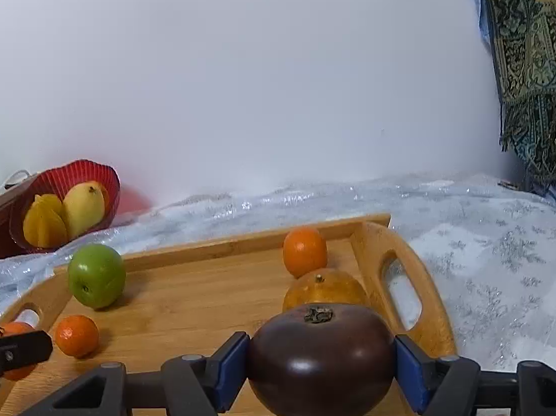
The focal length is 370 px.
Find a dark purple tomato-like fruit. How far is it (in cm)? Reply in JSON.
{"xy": [321, 371], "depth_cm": 11.4}
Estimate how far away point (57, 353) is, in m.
0.25
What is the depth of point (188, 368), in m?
0.09
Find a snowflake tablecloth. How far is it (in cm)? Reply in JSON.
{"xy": [552, 281], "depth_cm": 27.6}
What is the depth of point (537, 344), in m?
0.22
